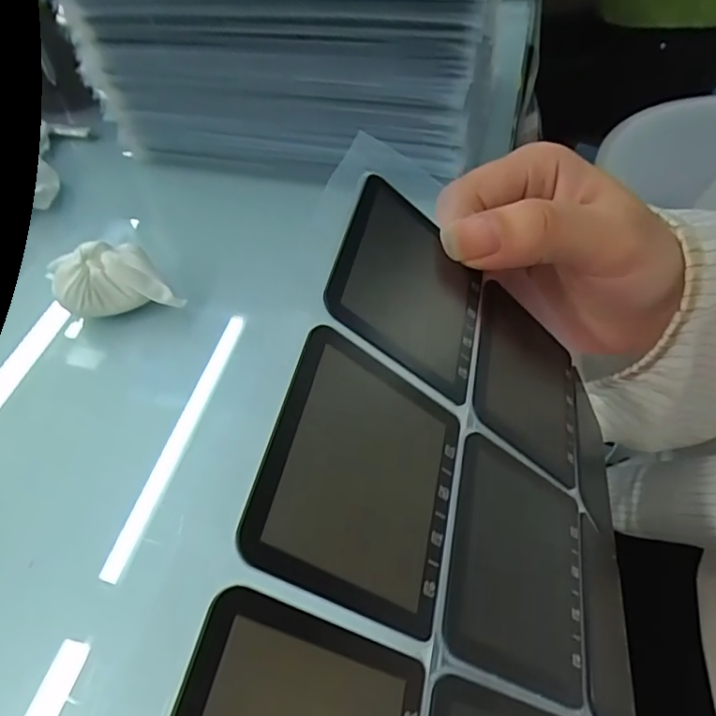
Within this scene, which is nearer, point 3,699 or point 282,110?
point 282,110

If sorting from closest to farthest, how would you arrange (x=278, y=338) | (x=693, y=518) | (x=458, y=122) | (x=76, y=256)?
(x=693, y=518) < (x=76, y=256) < (x=458, y=122) < (x=278, y=338)

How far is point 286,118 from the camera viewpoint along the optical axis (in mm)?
389

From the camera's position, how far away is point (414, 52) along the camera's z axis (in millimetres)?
334

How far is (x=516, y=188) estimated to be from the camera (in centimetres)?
19.3

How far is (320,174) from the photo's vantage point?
41.9 cm

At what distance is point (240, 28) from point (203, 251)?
22.0 centimetres

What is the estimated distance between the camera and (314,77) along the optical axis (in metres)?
0.360

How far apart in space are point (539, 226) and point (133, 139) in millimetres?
391

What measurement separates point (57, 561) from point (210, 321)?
29.6 cm

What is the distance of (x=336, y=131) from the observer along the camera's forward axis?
383mm

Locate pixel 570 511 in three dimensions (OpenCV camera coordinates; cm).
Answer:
(6.4, 4.6, 16.4)

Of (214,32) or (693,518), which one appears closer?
(693,518)

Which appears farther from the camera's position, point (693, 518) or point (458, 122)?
point (458, 122)

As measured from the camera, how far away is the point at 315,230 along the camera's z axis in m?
0.483

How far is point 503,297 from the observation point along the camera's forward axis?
187mm

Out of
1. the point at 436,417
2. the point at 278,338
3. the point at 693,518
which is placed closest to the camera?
the point at 436,417

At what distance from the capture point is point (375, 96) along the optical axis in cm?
35.6

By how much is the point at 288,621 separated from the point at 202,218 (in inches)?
18.00

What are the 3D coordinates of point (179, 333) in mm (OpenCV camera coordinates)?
(-190, -26, 582)

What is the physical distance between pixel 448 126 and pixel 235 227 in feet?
0.734

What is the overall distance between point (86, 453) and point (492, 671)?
0.577 meters

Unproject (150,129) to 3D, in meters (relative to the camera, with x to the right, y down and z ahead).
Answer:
(-0.165, -0.181, 0.434)
